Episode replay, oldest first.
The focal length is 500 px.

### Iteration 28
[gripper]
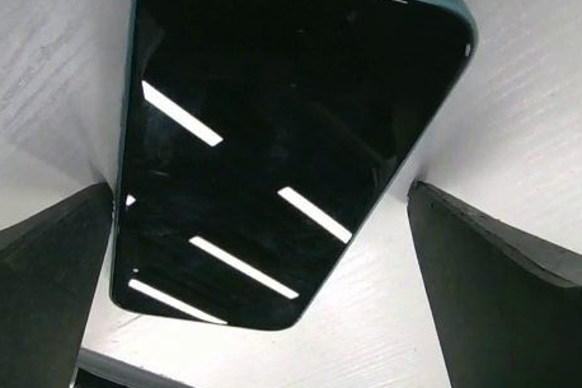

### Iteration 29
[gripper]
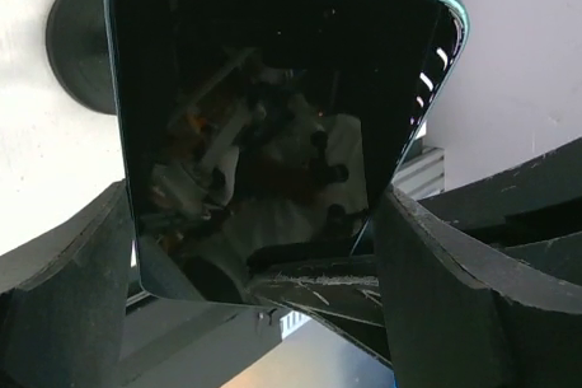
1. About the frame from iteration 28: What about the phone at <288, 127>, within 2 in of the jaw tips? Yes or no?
Yes
